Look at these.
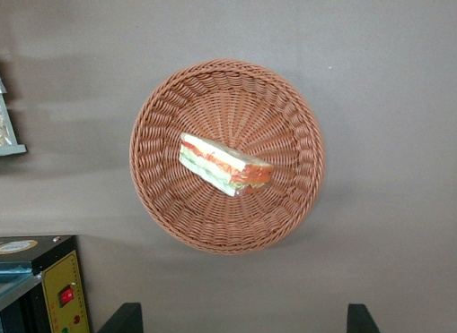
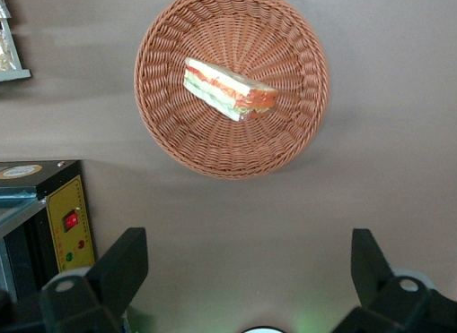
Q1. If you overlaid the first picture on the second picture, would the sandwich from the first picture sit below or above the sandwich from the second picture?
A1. below

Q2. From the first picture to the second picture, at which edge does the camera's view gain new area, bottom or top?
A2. bottom

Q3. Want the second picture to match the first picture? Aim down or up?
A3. up

